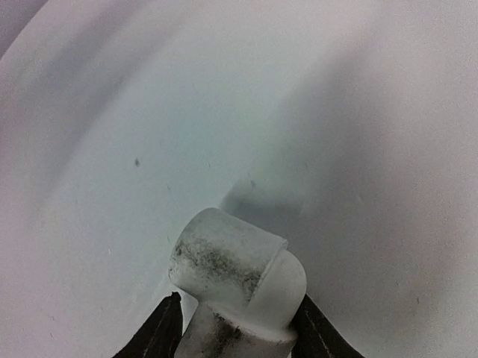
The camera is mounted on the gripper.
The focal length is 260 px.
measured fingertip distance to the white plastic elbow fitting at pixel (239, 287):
2.7 centimetres
